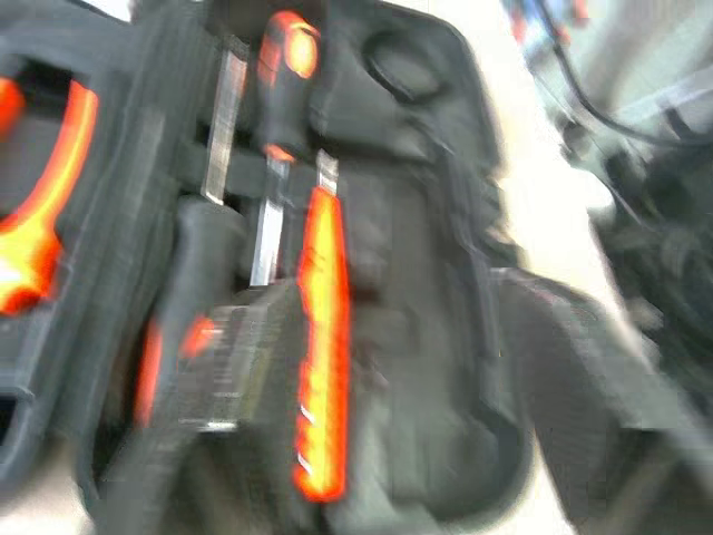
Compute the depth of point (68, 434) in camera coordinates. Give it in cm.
11.0 centimeters
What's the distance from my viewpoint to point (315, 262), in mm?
154 millimeters
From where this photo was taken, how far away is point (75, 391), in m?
0.114 meters
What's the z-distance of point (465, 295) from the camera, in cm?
17.6 centimeters
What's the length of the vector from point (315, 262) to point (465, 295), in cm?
6.3 centimeters
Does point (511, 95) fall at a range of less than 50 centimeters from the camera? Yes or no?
yes
